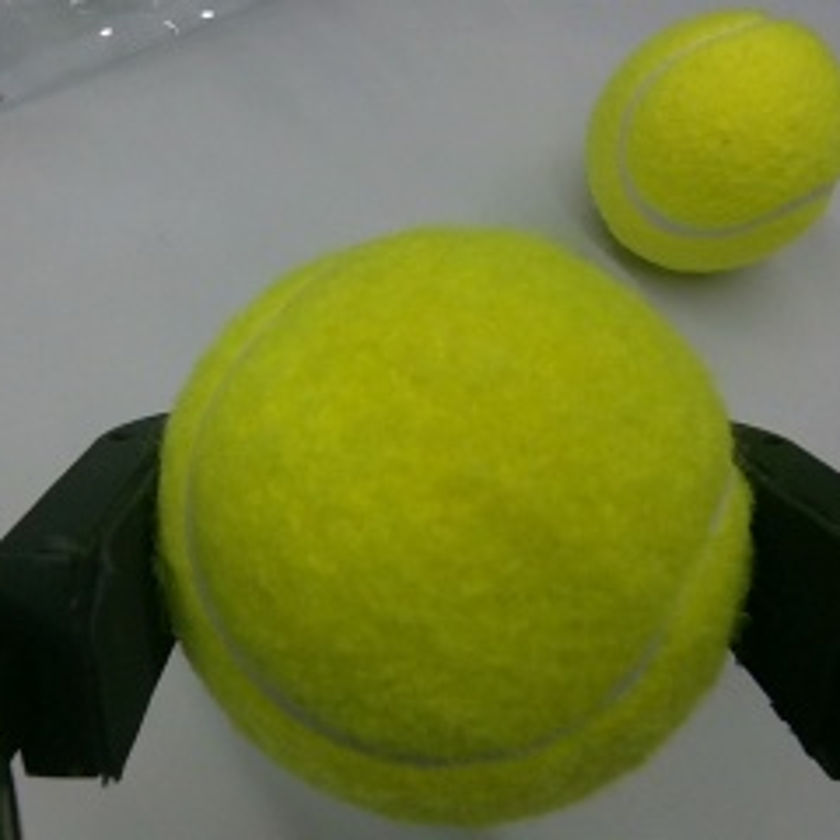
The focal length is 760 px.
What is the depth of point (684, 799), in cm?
15.6
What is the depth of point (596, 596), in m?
0.068
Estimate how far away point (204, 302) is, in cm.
21.1
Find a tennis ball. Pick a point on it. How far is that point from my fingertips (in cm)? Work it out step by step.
Where the fingertips would meet: at (433, 463), depth ~ 11.2 cm
Tennis ball: at (453, 498), depth ~ 6.7 cm
Forward = object depth - fingertip depth = 6.7 - 11.2 = -4.5 cm
Right of the fingertips ~ -0.2 cm
Down from the fingertips ~ 0.0 cm
Distance = sqrt(forward**2 + right**2 + down**2) = sqrt((-4.5)**2 + (-0.2)**2 + 0.0**2) = 4.5 cm
